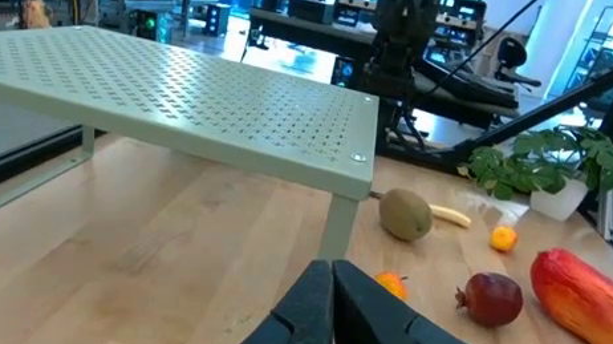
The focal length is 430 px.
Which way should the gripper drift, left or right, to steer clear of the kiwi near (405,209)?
left

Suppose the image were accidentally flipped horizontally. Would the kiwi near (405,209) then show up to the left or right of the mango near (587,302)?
right

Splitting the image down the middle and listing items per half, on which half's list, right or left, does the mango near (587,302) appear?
right

